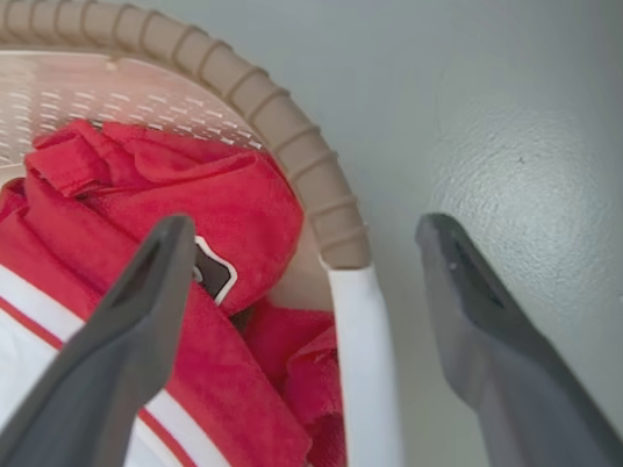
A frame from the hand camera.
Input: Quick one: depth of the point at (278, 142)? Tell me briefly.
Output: Looking through the camera, the point at (278, 142) is about 0.10 m away.
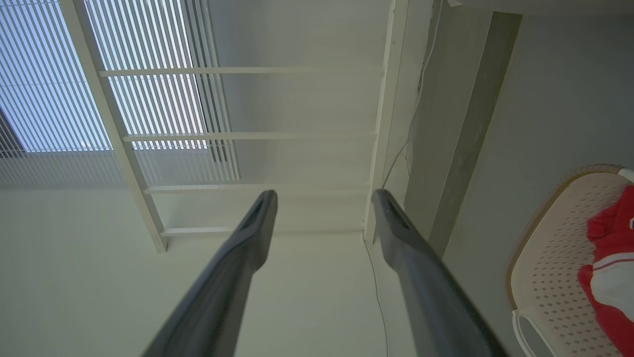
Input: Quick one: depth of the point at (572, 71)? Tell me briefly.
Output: Looking through the camera, the point at (572, 71) is about 0.41 m away.
